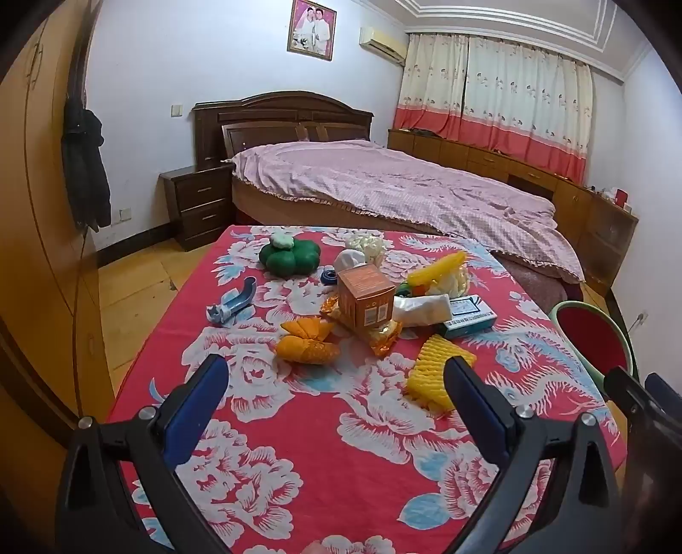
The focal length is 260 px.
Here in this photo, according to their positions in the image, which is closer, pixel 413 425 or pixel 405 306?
pixel 413 425

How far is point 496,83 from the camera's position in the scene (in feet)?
6.957

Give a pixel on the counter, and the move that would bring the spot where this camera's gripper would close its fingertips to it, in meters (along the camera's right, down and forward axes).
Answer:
[341, 447], offset (0.003, 0.097, 0.049)

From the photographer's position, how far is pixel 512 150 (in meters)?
2.380

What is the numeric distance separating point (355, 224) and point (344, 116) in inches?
81.34

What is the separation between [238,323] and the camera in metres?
0.290

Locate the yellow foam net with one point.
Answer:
[435,374]

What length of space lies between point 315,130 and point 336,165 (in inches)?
37.24

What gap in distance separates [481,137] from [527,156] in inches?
25.09

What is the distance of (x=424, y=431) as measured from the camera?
0.628 ft

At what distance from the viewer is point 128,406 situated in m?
0.173

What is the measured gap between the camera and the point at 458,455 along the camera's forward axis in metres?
0.168

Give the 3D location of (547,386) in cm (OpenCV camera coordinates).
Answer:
(24.8, 12.4, 21.7)

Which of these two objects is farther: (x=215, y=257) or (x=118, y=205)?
(x=118, y=205)

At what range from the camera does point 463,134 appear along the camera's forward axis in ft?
8.864

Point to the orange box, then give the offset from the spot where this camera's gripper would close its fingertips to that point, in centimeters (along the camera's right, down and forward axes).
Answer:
(365, 300), offset (2.6, -1.8, 11.1)

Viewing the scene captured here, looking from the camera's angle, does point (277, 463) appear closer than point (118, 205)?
Yes

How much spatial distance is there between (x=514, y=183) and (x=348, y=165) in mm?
2106

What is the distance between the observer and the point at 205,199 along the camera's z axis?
58.33 inches

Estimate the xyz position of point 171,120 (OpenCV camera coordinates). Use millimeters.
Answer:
(-1153, -1124, 1289)
